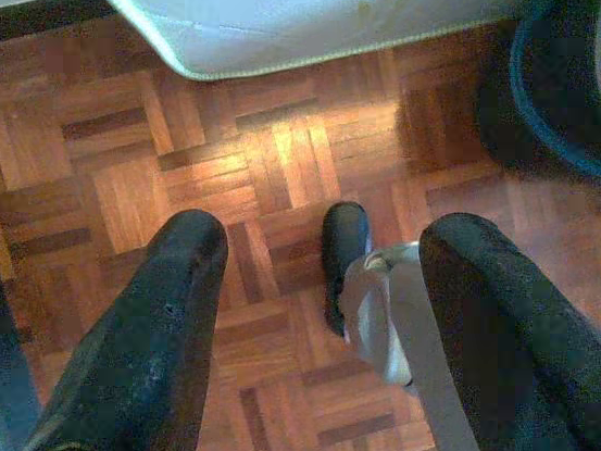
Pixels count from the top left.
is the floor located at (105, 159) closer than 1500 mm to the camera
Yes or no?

Yes.

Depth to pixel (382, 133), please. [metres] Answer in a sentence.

The distance between the lens and pixel (382, 133) is 0.64 m.

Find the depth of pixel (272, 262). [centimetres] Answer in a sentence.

Pixel (272, 262) is at a depth of 65 cm.

